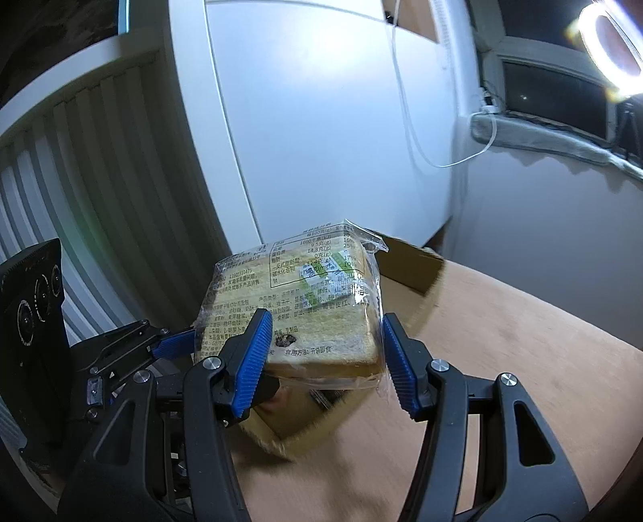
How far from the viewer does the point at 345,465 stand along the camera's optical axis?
150 mm

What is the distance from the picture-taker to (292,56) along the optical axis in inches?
8.42

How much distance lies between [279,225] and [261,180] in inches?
2.39

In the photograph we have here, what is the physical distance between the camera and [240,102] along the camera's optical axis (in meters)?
0.202

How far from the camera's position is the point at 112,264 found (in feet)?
0.871

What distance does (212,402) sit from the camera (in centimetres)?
5.9

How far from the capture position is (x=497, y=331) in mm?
224

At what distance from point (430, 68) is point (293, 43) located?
1.207 ft

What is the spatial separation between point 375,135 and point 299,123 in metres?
0.147

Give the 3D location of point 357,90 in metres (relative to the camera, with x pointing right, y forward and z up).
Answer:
(0.051, 0.296, 0.234)

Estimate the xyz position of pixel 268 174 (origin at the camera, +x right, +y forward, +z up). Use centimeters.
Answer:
(-5.9, 25.6, 8.6)

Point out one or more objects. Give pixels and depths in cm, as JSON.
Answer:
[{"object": "desk", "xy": [502, 341], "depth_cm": 21.1}]

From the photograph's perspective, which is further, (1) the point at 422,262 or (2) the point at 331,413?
(1) the point at 422,262

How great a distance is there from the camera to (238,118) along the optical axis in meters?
0.207

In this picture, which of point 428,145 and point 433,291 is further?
point 428,145

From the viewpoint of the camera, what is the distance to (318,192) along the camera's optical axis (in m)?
0.316

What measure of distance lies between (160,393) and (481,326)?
30.0 cm

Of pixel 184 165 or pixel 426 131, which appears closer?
pixel 184 165
